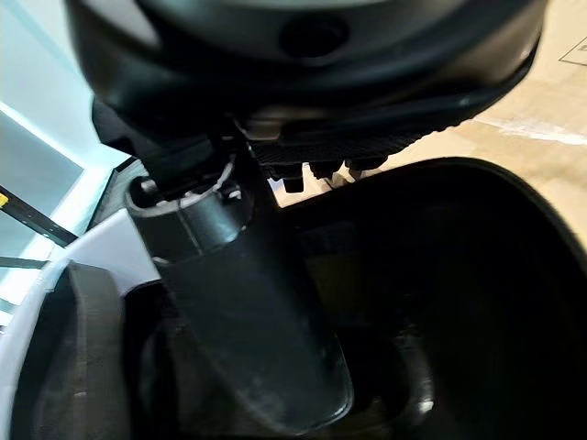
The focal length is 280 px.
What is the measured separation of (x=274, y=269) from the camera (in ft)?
0.227

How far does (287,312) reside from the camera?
0.237ft

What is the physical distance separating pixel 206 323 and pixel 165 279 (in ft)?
0.051

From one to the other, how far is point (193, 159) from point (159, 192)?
11 mm

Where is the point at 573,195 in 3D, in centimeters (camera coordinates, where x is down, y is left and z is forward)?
(-1.8, -15.2, 14.8)

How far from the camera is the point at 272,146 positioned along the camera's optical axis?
0.068 metres

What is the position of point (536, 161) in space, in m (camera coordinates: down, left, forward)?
(-0.041, -0.149, 0.169)

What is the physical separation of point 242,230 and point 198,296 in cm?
2.0

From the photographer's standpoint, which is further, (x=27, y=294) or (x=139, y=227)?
(x=27, y=294)

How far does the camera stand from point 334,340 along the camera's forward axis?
0.287ft

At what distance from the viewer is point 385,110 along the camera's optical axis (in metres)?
0.055

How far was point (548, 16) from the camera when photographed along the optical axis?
0.218 m

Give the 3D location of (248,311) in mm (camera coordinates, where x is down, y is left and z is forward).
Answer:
(21, 11, 69)

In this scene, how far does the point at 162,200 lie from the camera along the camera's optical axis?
0.062 m

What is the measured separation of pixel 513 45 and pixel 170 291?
82 millimetres

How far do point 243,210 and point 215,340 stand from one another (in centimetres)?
3.6

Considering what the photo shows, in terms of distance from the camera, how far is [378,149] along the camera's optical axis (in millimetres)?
72

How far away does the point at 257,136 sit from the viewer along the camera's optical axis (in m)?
0.062

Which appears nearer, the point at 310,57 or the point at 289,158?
the point at 310,57

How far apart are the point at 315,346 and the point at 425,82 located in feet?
0.224

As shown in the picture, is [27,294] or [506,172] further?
[27,294]

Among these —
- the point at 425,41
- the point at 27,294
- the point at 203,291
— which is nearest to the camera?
the point at 425,41

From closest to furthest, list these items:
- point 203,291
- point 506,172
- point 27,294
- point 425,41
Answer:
1. point 425,41
2. point 203,291
3. point 506,172
4. point 27,294
